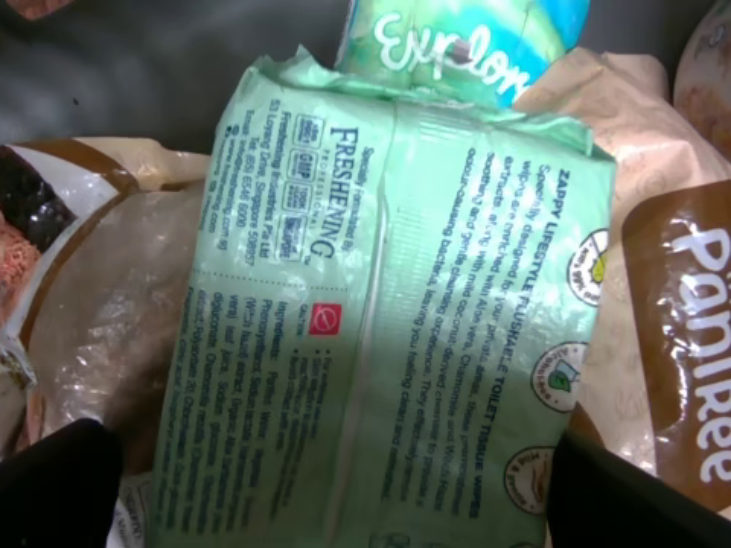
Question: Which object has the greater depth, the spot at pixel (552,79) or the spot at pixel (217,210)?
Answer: the spot at pixel (552,79)

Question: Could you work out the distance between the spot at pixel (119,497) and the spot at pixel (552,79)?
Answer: about 12.6 cm

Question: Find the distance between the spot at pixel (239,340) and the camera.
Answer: about 7.5 cm

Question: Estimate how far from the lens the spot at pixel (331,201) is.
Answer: about 7.5 cm

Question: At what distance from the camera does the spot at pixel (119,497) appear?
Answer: about 9.3 cm

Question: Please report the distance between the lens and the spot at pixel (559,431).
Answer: about 8.5 cm

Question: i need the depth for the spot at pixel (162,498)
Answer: about 7.8 cm

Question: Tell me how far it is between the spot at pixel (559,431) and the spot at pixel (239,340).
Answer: about 5.5 cm

